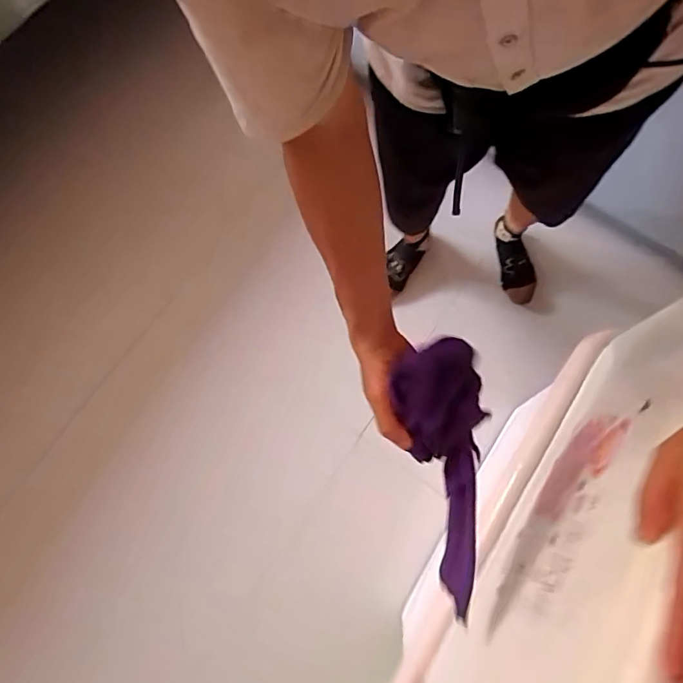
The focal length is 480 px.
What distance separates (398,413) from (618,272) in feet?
2.774

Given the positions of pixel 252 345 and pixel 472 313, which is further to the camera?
pixel 252 345

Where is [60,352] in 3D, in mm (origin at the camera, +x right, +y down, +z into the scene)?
(-841, 32, 1453)

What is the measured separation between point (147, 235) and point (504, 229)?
110.8 centimetres

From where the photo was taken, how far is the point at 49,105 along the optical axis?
4.037 feet

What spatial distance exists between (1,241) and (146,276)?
472 millimetres

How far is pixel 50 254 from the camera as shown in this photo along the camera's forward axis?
135.0cm

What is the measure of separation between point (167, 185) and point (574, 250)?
1.296m

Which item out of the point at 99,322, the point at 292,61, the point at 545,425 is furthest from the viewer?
the point at 99,322

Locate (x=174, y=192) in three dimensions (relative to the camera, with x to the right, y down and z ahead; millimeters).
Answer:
(-581, -518, 1683)

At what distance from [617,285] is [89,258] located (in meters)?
1.426

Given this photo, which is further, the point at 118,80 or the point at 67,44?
the point at 118,80

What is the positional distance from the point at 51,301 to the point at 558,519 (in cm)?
146.1

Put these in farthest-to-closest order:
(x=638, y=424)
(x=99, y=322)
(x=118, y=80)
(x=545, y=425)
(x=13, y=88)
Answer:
(x=99, y=322) → (x=118, y=80) → (x=13, y=88) → (x=545, y=425) → (x=638, y=424)

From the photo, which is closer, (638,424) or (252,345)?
(638,424)

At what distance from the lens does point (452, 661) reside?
563 mm

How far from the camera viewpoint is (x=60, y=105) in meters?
1.248

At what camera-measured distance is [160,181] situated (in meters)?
1.634

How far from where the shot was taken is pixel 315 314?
1.330m

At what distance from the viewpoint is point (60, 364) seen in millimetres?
1450

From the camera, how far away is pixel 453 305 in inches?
47.50

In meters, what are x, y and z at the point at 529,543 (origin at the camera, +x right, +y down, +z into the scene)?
(0.200, 0.214, 0.514)

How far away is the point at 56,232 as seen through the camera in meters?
1.347
